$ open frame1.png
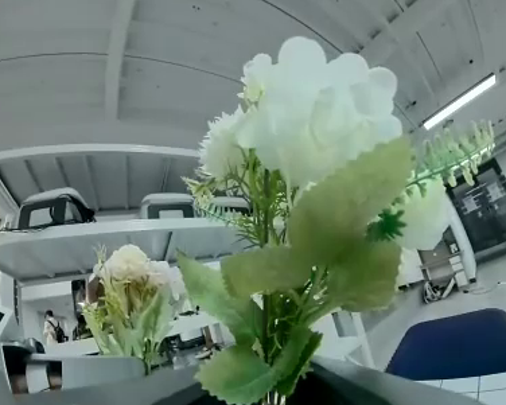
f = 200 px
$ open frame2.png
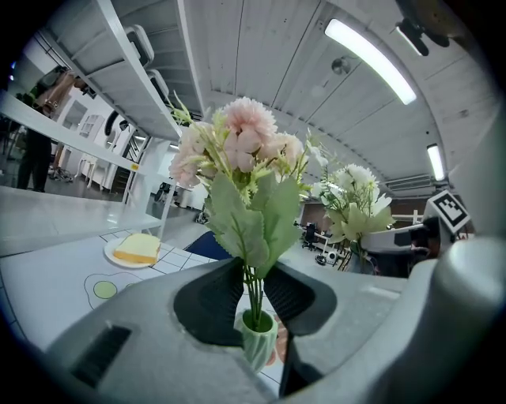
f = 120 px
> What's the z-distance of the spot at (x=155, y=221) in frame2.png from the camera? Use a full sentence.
The spot at (x=155, y=221) in frame2.png is at a depth of 959 mm.
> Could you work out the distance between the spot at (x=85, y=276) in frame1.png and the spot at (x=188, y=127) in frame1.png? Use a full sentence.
The 3D distance between the spot at (x=85, y=276) in frame1.png and the spot at (x=188, y=127) in frame1.png comes to 1618 mm.
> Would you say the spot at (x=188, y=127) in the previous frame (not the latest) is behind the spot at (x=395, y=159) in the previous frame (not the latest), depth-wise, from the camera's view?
Yes.
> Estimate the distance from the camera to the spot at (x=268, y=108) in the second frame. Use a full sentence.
The camera sees the spot at (x=268, y=108) in the second frame at a depth of 1921 mm.
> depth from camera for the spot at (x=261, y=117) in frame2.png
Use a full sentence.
From where the picture was taken, the spot at (x=261, y=117) in frame2.png is about 102 mm away.
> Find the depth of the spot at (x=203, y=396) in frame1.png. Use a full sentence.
The spot at (x=203, y=396) in frame1.png is at a depth of 50 mm.
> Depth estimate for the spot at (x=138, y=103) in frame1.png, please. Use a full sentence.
The camera sees the spot at (x=138, y=103) in frame1.png at a depth of 1746 mm.
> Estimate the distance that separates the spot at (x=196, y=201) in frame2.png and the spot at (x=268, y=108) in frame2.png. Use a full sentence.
The 3D distance between the spot at (x=196, y=201) in frame2.png and the spot at (x=268, y=108) in frame2.png comes to 4052 mm.
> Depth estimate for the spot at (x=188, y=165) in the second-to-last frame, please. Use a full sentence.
In camera coordinates, the spot at (x=188, y=165) in the second-to-last frame has a depth of 1198 mm.
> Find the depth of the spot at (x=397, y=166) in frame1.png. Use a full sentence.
The picture puts the spot at (x=397, y=166) in frame1.png at a depth of 64 mm.
